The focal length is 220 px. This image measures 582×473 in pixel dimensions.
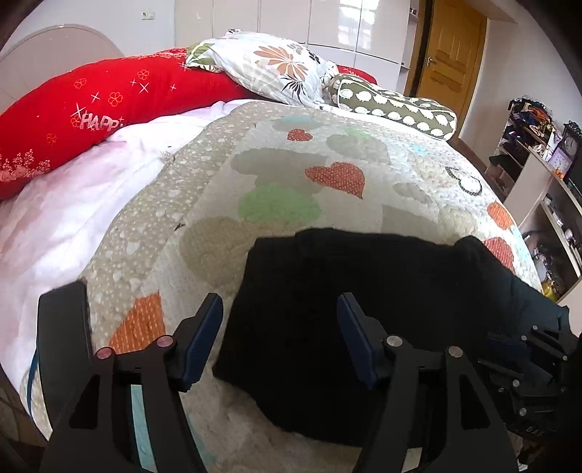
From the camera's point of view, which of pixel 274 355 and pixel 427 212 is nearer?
pixel 274 355

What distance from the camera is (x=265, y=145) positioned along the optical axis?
35.9 cm

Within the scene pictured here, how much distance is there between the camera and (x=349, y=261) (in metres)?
0.175

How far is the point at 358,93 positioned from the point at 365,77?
26.50 inches

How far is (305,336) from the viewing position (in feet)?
0.456

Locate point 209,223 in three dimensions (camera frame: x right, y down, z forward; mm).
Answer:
(-77, -16, 238)

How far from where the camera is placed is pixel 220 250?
21.4 cm

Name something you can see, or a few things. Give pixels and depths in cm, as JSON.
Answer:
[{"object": "quilt", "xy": [226, 189], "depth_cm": 27.9}]

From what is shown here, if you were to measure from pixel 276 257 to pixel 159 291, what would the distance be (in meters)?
0.112

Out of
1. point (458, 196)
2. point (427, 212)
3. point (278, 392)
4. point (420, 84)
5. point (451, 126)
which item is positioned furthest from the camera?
point (420, 84)

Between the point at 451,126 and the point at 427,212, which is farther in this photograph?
the point at 451,126

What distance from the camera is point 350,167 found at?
334 millimetres

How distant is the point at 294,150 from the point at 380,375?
35.1 cm

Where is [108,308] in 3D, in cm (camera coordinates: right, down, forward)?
(-16.3, 6.7, 16.0)

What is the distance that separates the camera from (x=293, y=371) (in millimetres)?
126

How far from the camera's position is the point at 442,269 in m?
0.183

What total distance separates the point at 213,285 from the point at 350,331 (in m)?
0.132

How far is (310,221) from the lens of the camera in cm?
24.7
